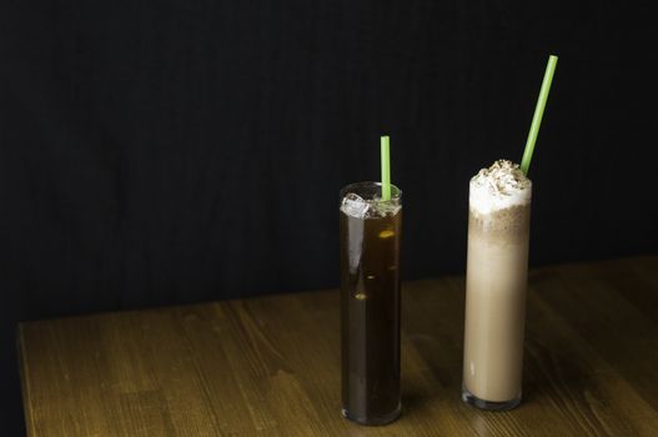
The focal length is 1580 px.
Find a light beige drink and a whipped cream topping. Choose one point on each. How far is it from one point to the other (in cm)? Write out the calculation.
Light beige drink: at (496, 286), depth ≈ 134.2 cm
Whipped cream topping: at (500, 187), depth ≈ 131.0 cm
Gap in the image plane ≈ 8.3 cm
Depth gap = 134.2 - 131.0 = 3.2 cm
Straight-line distance = √(gap in the image plane² + depth gap²) = √(8.3² + 3.2²) = 8.9 cm
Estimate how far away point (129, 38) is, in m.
1.490
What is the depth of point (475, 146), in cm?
161.7
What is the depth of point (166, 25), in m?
1.495
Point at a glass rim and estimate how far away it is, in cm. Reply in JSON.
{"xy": [371, 185], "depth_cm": 133.6}
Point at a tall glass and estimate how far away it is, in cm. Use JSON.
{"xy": [370, 302], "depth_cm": 132.1}
